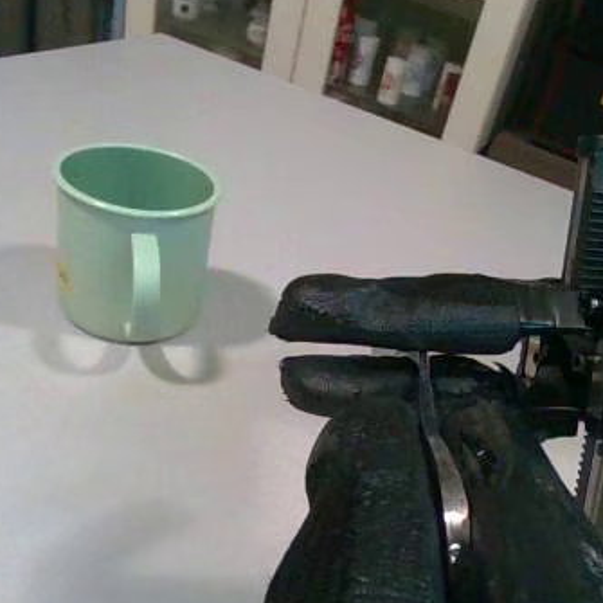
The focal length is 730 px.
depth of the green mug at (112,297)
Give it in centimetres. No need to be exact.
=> 37 centimetres
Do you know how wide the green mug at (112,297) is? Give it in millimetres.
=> 75 millimetres
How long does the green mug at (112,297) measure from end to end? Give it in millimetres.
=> 107 millimetres
